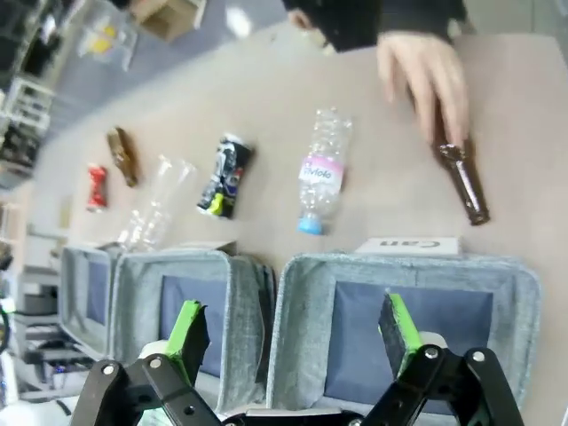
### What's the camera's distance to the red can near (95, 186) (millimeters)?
It's roughly 724 mm from the lens.

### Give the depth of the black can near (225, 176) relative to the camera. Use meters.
Around 0.49 m.

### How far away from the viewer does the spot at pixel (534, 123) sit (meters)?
About 0.31 m.

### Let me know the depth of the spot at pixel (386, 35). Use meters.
0.32 m, roughly.

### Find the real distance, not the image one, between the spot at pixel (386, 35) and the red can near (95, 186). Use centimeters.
About 74 cm.

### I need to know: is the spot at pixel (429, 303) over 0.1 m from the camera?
yes

